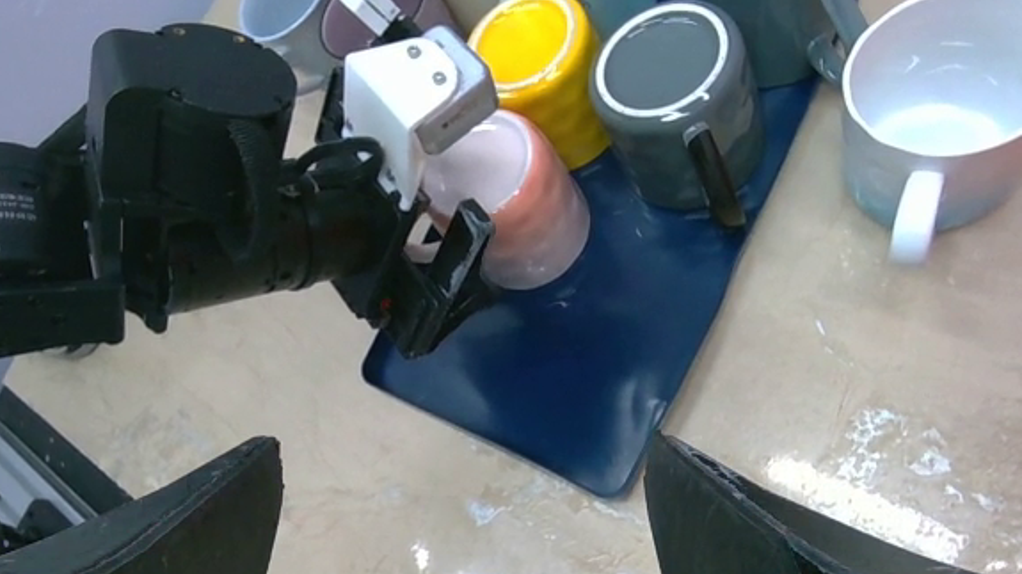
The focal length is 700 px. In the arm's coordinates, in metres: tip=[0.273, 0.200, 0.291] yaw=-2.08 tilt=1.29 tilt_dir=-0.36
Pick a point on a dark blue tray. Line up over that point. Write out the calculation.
Dark blue tray: at (566, 374)
Where the gripper would land: (689, 565)
Error right in the picture ~ -0.062 m
Error up in the picture ~ 0.119 m
Picture right, in the arm's axes = (cos(yaw), sin(yaw)) = (cos(-2.08), sin(-2.08)) = (-0.487, -0.873)
Picture up, in the arm's axes = (-sin(yaw), cos(yaw)) = (0.873, -0.487)
Move = error right * picture right + error up * picture up = -0.062 * (-0.487, -0.873) + 0.119 * (0.873, -0.487) = (0.134, -0.004) m
Goal = tip + move = (0.273, 0.200) + (0.134, -0.004) = (0.407, 0.196) m
Distance to move = sqrt(0.134**2 + (-0.004)**2) = 0.134 m
Lined up before moving (within 0.02 m)? 0.134 >= 0.02, so no
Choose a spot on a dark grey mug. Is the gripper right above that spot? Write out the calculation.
Dark grey mug: at (676, 102)
Where the gripper would land: (689, 565)
Error right in the picture ~ 0.036 m
Error up in the picture ~ 0.223 m
Picture right, in the arm's axes = (cos(yaw), sin(yaw)) = (cos(-2.08), sin(-2.08)) = (-0.487, -0.873)
Picture up, in the arm's axes = (-sin(yaw), cos(yaw)) = (0.873, -0.487)
Move = error right * picture right + error up * picture up = 0.036 * (-0.487, -0.873) + 0.223 * (0.873, -0.487) = (0.177, -0.140) m
Goal = tip + move = (0.273, 0.200) + (0.177, -0.140) = (0.450, 0.060) m
Distance to move = sqrt(0.177**2 + (-0.140)**2) = 0.226 m
Lined up (within 0.02 m)? 0.226 >= 0.02, so no
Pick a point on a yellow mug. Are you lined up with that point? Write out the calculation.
Yellow mug: at (537, 43)
Where the gripper would land: (689, 565)
Error right in the picture ~ -0.039 m
Error up in the picture ~ 0.297 m
Picture right, in the arm's axes = (cos(yaw), sin(yaw)) = (cos(-2.08), sin(-2.08)) = (-0.487, -0.873)
Picture up, in the arm's axes = (-sin(yaw), cos(yaw)) = (0.873, -0.487)
Move = error right * picture right + error up * picture up = -0.039 * (-0.487, -0.873) + 0.297 * (0.873, -0.487) = (0.278, -0.111) m
Goal = tip + move = (0.273, 0.200) + (0.278, -0.111) = (0.551, 0.089) m
Distance to move = sqrt(0.278**2 + (-0.111)**2) = 0.299 m
Lined up (within 0.02 m)? 0.299 >= 0.02, so no
